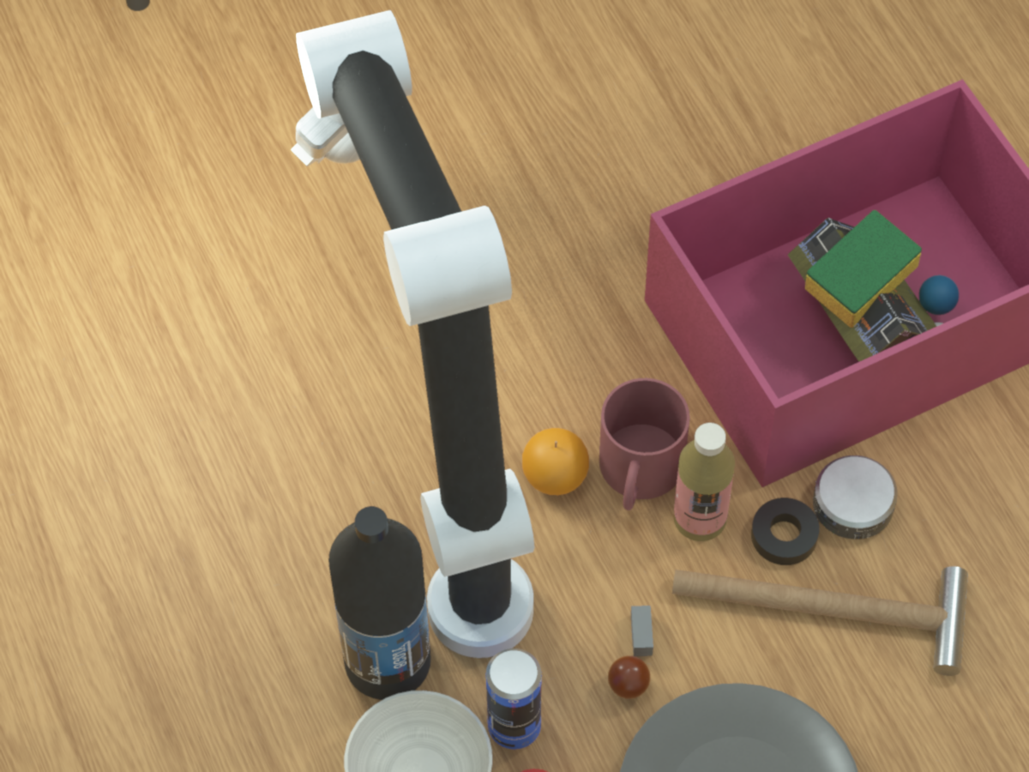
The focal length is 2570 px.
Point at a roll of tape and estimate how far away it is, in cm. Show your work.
Location: (778, 546)
Endpoints: (752, 524), (817, 537)
Span in pixels = √((817 - 752)² + (537 - 524)²) = 66 px
Real span ≈ 6.9 cm
Depth = focal length × real span / span in pixels = 2570 × 6.9 / 66 = 268.7 cm
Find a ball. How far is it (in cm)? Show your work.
Location: (628, 677)
Endpoints: (619, 658), (638, 695)
Span in pixels = √((638 - 619)² + (695 - 658)²) = 42 px
Real span ≈ 4.1 cm
Depth = focal length × real span / span in pixels = 2570 × 4.1 / 42 = 250.9 cm
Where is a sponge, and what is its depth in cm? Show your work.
Location: (863, 268)
Endpoints: (824, 304), (902, 231)
Span in pixels = √((902 - 824)² + (304 - 231)²) = 107 px
Real span ≈ 11.3 cm
Depth = focal length × real span / span in pixels = 2570 × 11.3 / 107 = 271.4 cm
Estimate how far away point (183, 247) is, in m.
2.857
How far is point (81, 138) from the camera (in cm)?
293.1
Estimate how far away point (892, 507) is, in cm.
265.3
